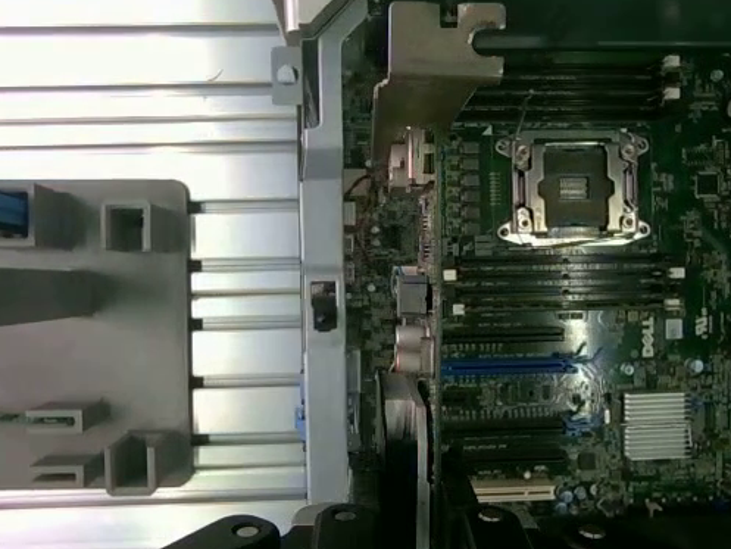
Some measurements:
What's nearer the camera in this picture, the gpu located at (421,502) or the surface at (5,433)?

the gpu located at (421,502)

Measure the straight-line distance from the gpu located at (421,502) to the surface at (706,147).

14.1 inches

How far is the surface at (555,228) from me, looking through this camera?

14.8 inches

What is the distance between the surface at (5,433) and the surface at (555,228), measured point to point?

15.4 inches

